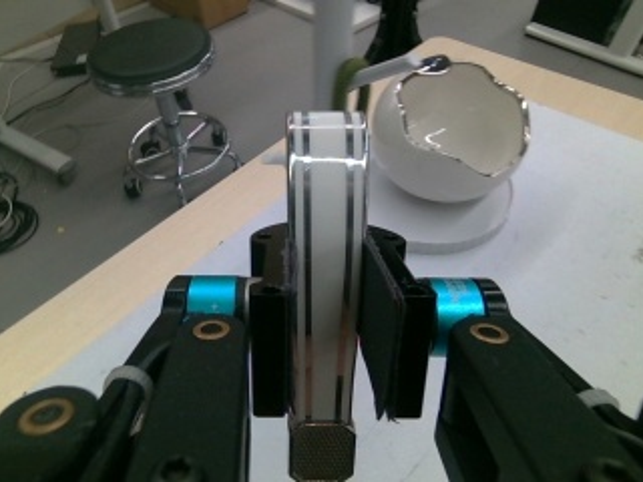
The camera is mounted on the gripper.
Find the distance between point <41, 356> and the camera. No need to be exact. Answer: 14 inches
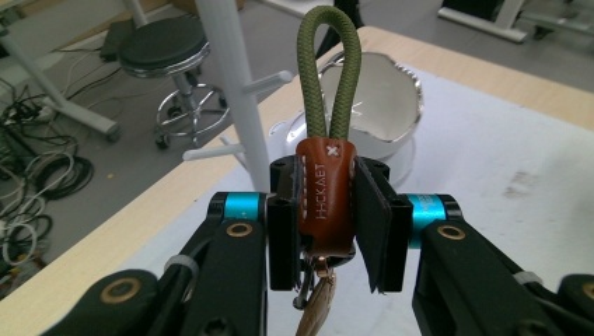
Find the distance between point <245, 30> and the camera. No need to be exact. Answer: 76 inches
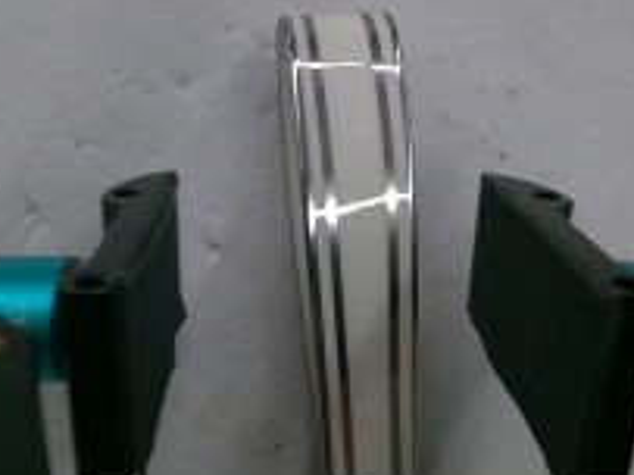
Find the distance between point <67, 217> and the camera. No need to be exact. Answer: 4 inches
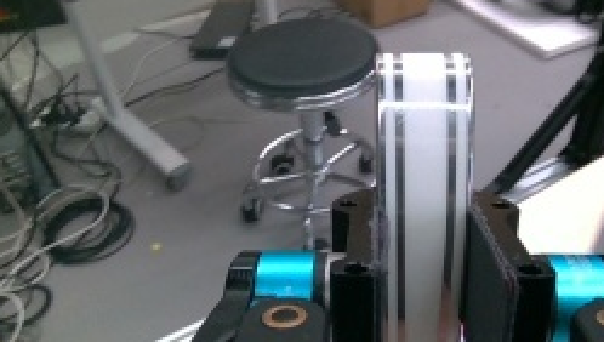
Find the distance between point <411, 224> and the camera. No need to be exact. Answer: 3 inches
